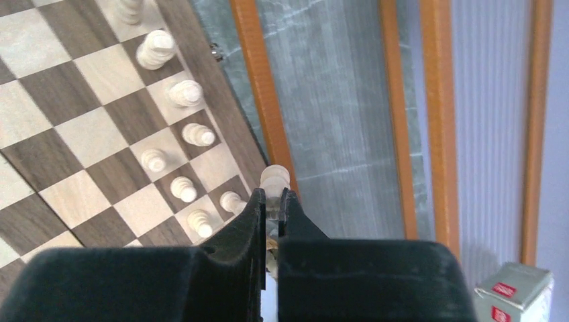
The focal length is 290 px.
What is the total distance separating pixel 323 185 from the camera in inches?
13.15

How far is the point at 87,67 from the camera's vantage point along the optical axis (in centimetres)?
18.2

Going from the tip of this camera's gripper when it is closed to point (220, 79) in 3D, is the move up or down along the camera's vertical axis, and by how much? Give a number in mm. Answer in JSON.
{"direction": "up", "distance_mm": 81}

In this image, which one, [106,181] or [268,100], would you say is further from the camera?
[268,100]

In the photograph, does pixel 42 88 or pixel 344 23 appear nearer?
pixel 42 88

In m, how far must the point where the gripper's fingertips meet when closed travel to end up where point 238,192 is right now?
0.110

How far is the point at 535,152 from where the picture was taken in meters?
0.248

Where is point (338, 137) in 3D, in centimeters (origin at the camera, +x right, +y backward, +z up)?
(5.6, -33.4, 2.5)

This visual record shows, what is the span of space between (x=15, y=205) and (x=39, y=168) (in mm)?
25

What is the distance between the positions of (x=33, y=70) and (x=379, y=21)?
0.315m

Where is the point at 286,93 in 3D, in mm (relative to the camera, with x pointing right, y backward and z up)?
(-3, -289, 65)

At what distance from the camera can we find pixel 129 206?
0.681ft

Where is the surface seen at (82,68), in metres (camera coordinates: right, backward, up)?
(-0.130, -0.181, 0.057)

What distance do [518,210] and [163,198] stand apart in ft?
1.004

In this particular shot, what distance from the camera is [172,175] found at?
220 millimetres

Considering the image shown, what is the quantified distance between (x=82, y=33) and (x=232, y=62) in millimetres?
111

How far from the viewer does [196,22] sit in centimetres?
21.2

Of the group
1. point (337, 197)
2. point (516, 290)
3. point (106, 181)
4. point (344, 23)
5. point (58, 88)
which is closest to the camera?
point (58, 88)

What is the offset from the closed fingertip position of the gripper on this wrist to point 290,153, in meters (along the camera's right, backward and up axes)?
(0.006, -0.153, 0.024)

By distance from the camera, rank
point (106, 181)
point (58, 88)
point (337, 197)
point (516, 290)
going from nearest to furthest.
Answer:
point (58, 88) < point (106, 181) < point (516, 290) < point (337, 197)

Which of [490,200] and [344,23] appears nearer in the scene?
[490,200]

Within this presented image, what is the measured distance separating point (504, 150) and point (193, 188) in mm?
242

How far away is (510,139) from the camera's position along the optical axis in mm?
233

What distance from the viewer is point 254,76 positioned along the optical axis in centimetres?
24.1

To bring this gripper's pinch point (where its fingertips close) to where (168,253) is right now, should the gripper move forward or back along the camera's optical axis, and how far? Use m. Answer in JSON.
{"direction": "back", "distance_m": 0.116}

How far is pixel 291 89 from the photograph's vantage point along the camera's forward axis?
29.1 cm

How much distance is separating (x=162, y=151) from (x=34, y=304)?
0.644 ft
